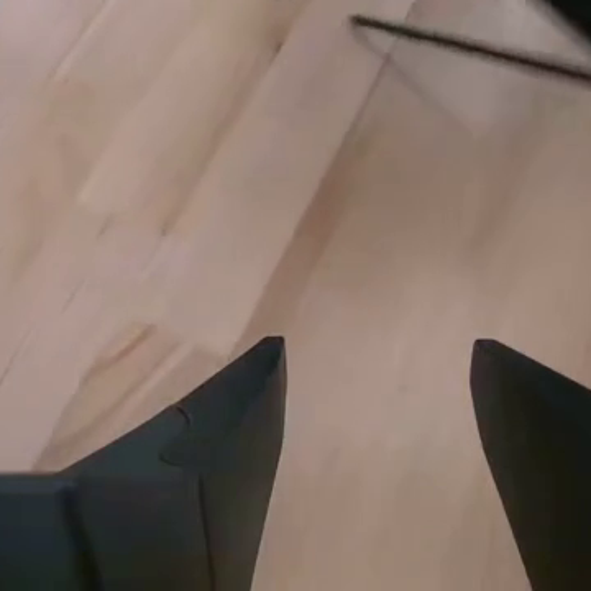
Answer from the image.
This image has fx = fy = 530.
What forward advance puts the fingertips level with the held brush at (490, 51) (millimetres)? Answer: 161
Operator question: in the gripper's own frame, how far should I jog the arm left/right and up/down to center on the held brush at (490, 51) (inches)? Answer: right: 2.2 / up: 3.0
